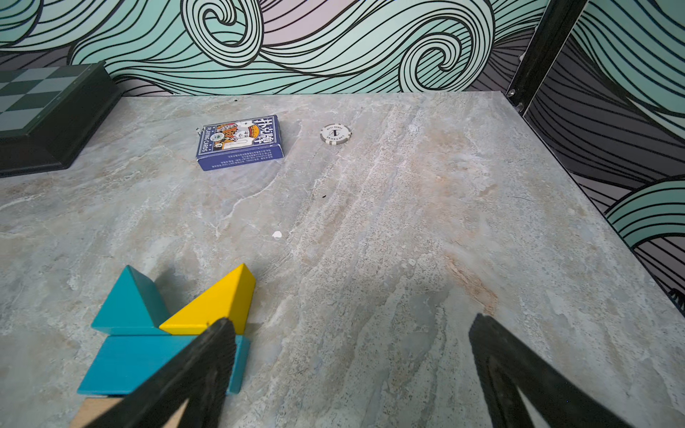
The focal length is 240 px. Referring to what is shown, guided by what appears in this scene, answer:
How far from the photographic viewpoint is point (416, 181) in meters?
0.273

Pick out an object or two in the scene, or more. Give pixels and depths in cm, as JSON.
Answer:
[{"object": "teal bar", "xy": [129, 362], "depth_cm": 14.3}, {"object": "yellow wedge", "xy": [218, 304], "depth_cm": 15.9}]

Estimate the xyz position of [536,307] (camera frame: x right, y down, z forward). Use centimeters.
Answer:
(14.4, 6.9, 18.5)

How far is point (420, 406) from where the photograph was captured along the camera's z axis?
14.6cm

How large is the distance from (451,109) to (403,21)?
5.50 inches

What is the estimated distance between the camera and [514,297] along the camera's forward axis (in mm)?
190

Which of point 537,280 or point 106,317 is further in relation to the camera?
point 537,280

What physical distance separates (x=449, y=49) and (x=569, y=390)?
0.437 metres

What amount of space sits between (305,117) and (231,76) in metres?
0.149

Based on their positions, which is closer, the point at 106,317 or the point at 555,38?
the point at 106,317

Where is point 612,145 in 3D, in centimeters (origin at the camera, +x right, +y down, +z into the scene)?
(33.6, -7.8, 30.6)

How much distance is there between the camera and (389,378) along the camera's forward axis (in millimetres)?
155

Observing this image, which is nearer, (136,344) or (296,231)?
(136,344)

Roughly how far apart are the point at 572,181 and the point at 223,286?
37.2cm

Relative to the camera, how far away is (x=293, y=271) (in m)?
0.201

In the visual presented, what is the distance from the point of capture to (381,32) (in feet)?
1.191

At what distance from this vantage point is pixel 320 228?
0.752ft

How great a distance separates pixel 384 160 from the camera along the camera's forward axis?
296mm
